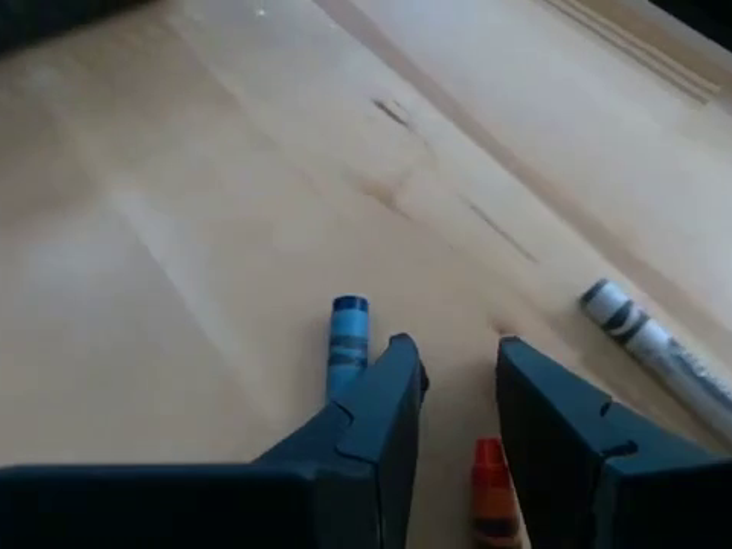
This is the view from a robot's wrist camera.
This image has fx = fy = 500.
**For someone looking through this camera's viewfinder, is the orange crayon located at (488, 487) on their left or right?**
right

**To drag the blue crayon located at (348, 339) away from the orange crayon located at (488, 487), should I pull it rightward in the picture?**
no

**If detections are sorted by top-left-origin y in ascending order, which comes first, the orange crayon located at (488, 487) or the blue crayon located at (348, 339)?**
the blue crayon

